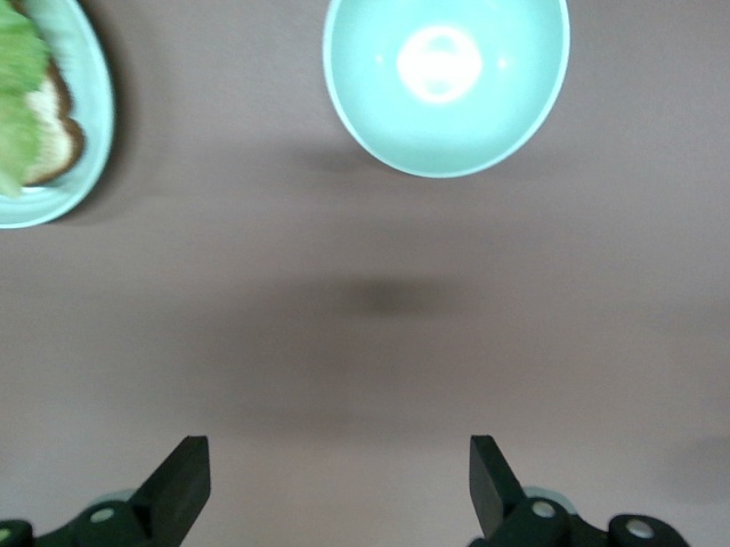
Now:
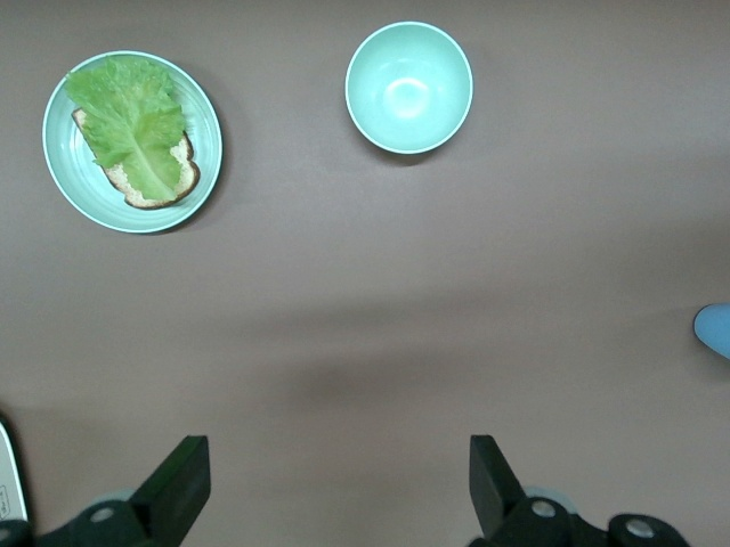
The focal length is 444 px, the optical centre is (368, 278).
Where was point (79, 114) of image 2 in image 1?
out of view
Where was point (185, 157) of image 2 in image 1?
[52, 113]
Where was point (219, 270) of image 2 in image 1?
[122, 287]
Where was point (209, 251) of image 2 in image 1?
[106, 258]
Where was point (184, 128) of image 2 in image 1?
[48, 59]
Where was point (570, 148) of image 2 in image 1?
[698, 188]
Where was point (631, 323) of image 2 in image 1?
[697, 439]
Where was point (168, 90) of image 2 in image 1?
out of view
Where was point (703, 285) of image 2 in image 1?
out of view
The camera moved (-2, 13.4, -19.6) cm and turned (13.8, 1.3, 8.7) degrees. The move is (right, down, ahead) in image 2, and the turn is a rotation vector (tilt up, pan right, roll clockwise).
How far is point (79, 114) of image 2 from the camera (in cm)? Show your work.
Same point in image 1: out of view, so can't triangulate
Depth ~ 49.5 cm
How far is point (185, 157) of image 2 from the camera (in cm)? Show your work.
Same point in image 1: (52, 113)
Lens distortion: small
With the camera's turn undone = (52, 113) rotated by (-13.8, -1.3, -8.7) degrees = (38, 273)
Parallax in x = 38 - 185 = -147 px
Pixels from centre = 38 - 368 = -330 px
Depth = (focal length * move right - pixels from centre * move ahead) / parallax = (444 * (-2) - (-330) * (-19.6)) / (-147) = (-888 - 6468) / (-147) = -7356 / (-147) = 50.0 cm
